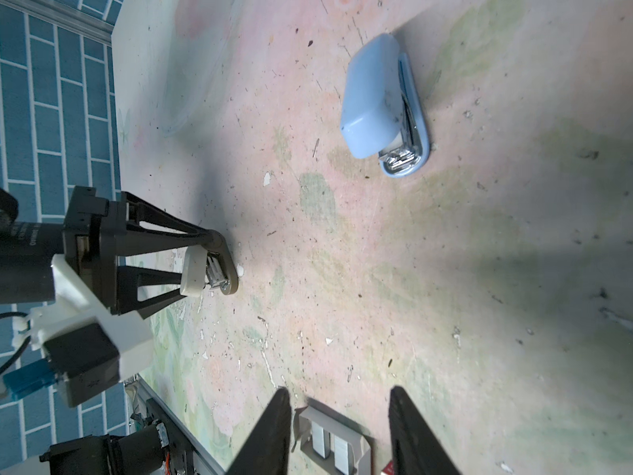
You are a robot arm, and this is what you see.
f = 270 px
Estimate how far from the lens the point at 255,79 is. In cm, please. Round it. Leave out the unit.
25
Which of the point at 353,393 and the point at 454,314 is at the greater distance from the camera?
point at 353,393
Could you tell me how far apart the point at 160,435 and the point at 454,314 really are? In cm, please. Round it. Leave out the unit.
50
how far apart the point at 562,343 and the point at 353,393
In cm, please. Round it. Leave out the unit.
12
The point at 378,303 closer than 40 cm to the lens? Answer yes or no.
yes
